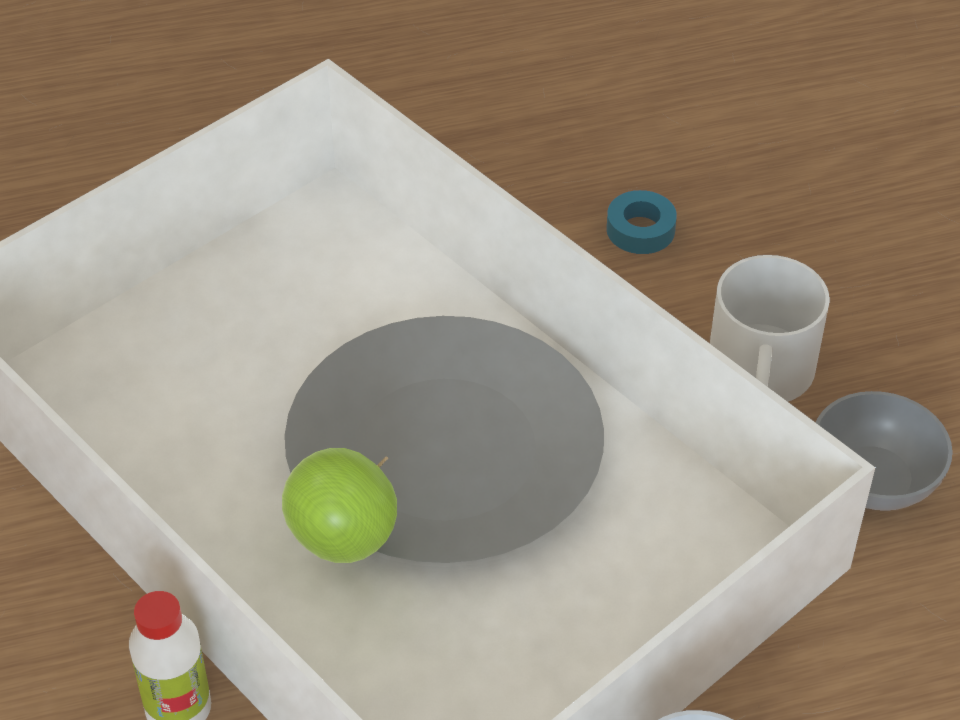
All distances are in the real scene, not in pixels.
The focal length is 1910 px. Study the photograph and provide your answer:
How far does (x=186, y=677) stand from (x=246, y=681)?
57mm

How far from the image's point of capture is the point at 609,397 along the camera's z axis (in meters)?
1.529

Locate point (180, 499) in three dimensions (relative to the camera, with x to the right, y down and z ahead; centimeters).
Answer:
(-22.9, 10.6, 146.0)

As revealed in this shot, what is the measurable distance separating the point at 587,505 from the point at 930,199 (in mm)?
465

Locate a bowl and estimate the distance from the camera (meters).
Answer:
(892, 445), 1.491 meters

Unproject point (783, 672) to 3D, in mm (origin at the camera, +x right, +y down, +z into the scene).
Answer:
(216, 222, 1362)

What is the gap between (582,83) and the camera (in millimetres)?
1791

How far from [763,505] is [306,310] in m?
0.414

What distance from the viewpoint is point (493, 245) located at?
1565mm

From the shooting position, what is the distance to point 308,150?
1669mm

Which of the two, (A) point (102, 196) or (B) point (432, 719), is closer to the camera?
(B) point (432, 719)

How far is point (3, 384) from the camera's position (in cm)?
140.9

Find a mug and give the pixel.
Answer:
[772,309]

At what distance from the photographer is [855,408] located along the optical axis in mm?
1487

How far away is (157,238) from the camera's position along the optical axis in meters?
1.596

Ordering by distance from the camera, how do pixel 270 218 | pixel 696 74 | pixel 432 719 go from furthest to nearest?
pixel 696 74 > pixel 270 218 > pixel 432 719

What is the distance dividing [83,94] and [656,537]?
2.350ft

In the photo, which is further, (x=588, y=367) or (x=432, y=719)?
(x=588, y=367)

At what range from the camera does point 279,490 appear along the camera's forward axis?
4.811 feet
